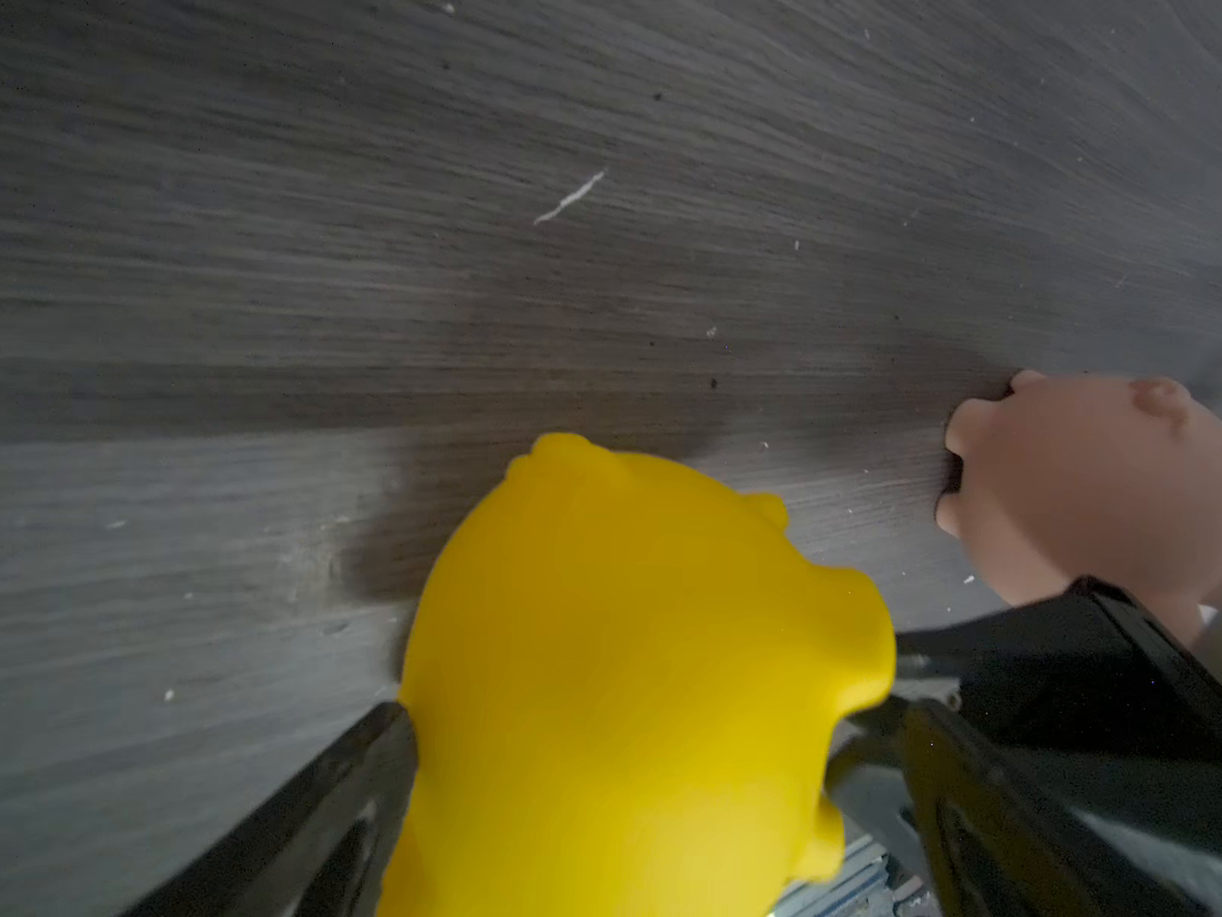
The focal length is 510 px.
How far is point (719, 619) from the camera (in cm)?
8.7
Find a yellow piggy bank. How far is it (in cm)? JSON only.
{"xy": [642, 663], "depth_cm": 8.1}
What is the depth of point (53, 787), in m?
0.12
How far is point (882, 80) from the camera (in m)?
0.17
